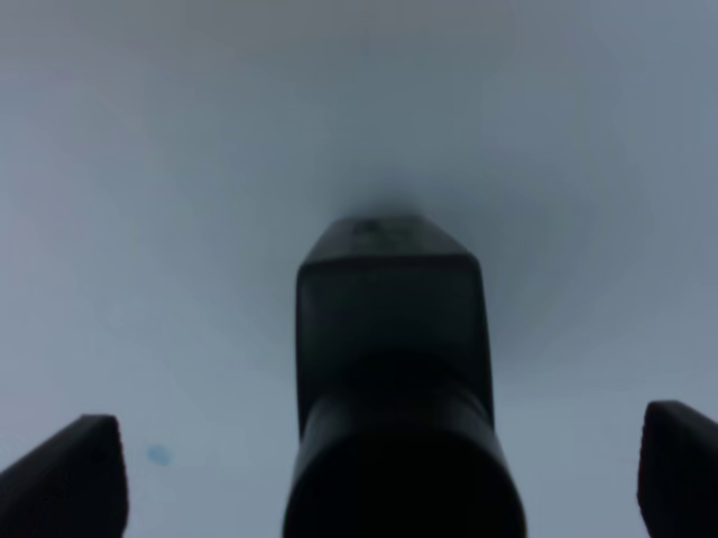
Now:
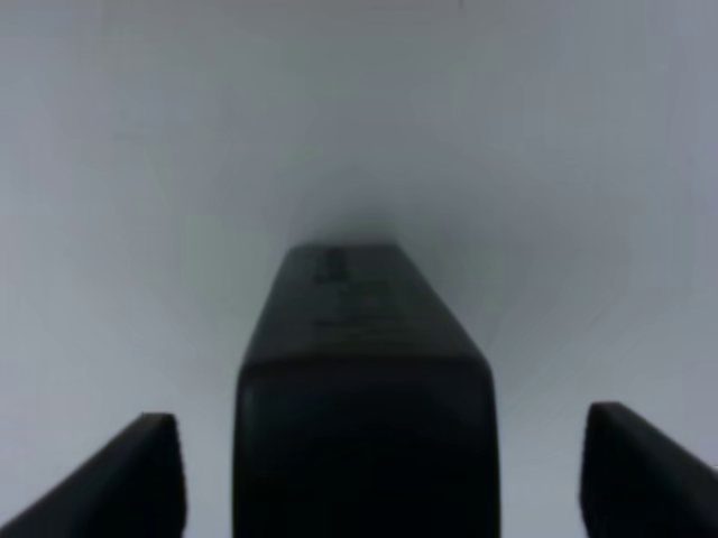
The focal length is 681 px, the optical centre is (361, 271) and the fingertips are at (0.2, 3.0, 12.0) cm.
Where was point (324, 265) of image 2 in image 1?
[361, 226]
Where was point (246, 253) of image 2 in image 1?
[293, 229]
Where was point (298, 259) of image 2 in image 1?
[340, 225]
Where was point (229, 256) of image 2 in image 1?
[279, 231]
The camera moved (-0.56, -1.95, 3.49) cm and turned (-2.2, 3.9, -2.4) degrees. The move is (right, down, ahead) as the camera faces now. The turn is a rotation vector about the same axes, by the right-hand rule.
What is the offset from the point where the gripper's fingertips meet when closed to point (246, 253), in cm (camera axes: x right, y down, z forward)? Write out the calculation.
Same point in image 1: (293, 229)
Lens distortion: small
With the camera's turn undone = (293, 229) rotated by (2.2, -3.9, 2.4) degrees = (248, 198)
Disparity in y = 198 − 253 = -55 px
Pixels from centre = 198 − 271 = -73 px
Depth = (focal length × move down − pixels from centre × move ahead) / disparity = (681 × (-1.95) − (-73) × 3.49) / (-55) = (-1327.95 − (-254.77)) / (-55) = -1073.18 / (-55) = 19.5 cm
Right of the camera = (x − centre x) × depth / focal length = (246 − 361) × 19.5 / 681 = -3.3 cm
Down from the camera = (y − centre y) × depth / focal length = (253 − 271) × 19.5 / 681 = -0.5 cm
From the fingertips = (right, down, depth) − fingertips = (-3.3, -0.5, 19.5) − (0.2, 3.0, 12.0) = (-3.5, -3.5, 7.5) cm
If I closed now, would that point be between the fingertips? no
